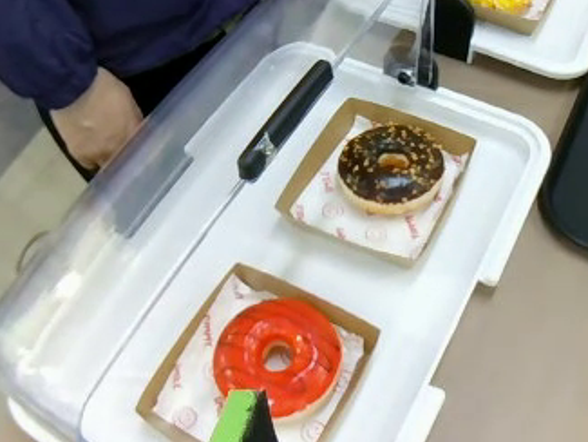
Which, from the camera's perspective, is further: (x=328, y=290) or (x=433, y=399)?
(x=328, y=290)

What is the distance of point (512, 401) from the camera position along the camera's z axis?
1.530 feet

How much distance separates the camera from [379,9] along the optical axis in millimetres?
456

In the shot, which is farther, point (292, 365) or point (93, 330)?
point (93, 330)

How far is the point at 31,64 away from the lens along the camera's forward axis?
0.571 meters

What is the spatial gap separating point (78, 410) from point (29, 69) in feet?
1.009

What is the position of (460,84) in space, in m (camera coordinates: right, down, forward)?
(0.171, -0.142, 0.655)

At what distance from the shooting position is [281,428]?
472 mm

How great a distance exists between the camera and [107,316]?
0.545 metres

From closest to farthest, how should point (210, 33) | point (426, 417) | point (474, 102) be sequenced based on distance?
point (426, 417) < point (474, 102) < point (210, 33)

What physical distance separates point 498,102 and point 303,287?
28.1 centimetres

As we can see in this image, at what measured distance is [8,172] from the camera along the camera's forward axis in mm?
1802

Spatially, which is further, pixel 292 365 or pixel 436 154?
pixel 436 154

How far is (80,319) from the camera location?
21.15 inches

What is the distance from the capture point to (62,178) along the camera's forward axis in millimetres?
1747

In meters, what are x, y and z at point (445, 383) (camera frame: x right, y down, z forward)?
(0.113, 0.125, 0.482)

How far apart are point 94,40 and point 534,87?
1.569 feet

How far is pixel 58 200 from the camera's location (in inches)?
67.24

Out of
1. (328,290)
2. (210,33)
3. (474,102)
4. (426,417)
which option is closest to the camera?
(426,417)

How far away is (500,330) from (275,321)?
17.8 centimetres

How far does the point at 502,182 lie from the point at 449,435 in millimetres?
239

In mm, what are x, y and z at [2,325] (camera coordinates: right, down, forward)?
(-240, 84, 497)

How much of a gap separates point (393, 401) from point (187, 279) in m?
0.202
